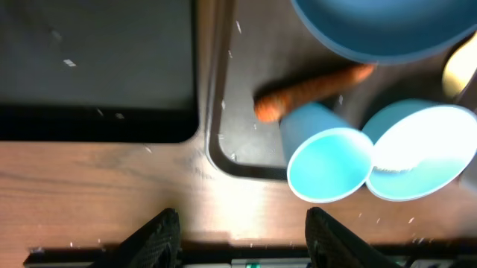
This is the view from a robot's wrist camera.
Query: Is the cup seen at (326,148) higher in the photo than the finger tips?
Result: yes
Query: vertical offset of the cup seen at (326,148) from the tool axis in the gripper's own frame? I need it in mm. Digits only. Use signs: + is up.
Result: -53
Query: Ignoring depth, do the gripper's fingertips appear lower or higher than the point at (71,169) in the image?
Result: lower
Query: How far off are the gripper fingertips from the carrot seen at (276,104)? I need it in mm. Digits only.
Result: 164
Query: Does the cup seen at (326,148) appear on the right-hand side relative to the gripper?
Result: yes
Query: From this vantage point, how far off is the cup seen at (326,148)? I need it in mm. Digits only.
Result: 255
